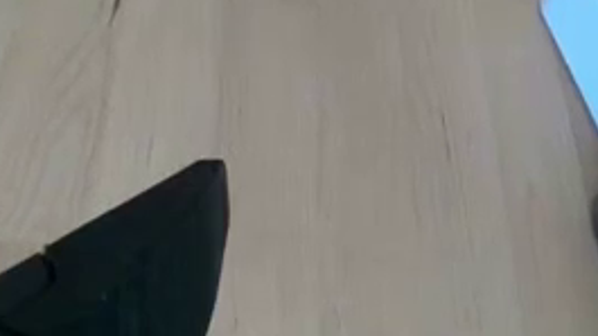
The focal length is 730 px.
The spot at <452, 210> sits 34.6 centimetres from the camera.
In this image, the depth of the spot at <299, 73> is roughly 36.0 centimetres.
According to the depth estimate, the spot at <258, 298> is 30.9 centimetres from the camera.
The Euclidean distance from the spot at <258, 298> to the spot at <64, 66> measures 13.4 centimetres.
